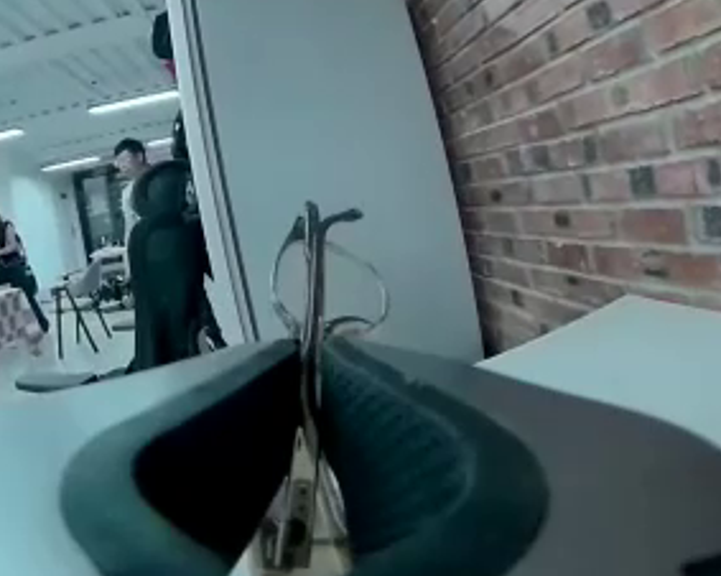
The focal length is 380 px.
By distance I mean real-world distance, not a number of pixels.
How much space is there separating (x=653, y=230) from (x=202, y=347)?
1.103 meters

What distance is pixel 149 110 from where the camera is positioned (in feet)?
9.457

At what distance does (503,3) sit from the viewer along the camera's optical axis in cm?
53.7

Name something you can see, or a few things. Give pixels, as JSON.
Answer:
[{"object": "glasses", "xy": [314, 263]}]

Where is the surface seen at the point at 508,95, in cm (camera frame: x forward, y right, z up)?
(63.8, 28.8, 34.0)

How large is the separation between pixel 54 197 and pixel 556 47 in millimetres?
4126

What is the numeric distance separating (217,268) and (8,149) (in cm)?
389.7

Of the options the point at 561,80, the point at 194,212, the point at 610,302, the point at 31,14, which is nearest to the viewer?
the point at 561,80

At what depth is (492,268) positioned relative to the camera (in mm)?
909

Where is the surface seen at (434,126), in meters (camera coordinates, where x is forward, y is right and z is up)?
(0.785, 0.170, 0.344)

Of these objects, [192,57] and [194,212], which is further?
[194,212]

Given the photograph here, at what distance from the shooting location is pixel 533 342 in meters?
0.518

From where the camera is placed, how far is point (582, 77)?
18.60 inches

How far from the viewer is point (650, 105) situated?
39.6 centimetres

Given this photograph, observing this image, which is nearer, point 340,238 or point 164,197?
point 340,238

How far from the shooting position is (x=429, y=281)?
85.0 centimetres

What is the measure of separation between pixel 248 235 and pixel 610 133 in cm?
64.5

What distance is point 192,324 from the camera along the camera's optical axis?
3.620 feet
